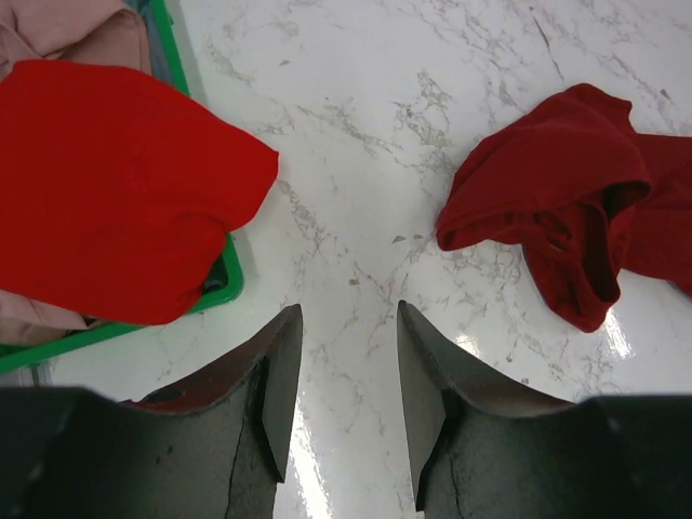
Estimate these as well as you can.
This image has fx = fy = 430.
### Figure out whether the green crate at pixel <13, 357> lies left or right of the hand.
left

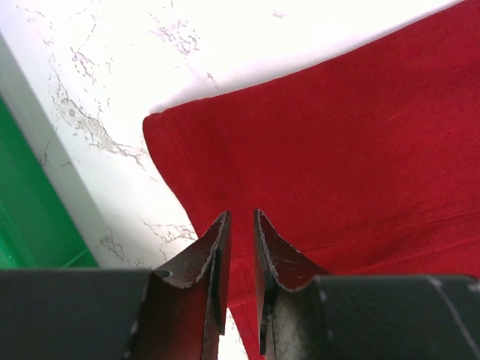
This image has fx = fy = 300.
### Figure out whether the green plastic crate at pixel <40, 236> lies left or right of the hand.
left

